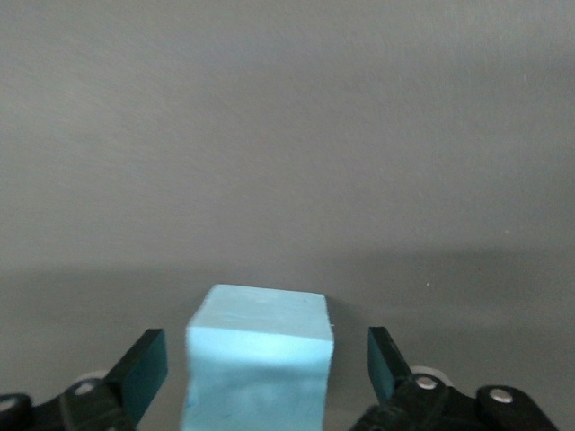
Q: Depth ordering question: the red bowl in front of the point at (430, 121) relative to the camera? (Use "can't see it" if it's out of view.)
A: can't see it
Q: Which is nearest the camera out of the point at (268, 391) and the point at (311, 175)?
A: The point at (268, 391)
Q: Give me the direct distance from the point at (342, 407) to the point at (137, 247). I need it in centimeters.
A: 15.1 centimeters
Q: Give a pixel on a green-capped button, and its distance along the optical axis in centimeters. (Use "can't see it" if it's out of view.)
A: can't see it
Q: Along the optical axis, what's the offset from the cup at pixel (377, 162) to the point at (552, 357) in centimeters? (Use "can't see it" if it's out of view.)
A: can't see it
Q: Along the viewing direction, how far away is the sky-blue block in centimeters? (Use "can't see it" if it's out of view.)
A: 14.6 centimeters
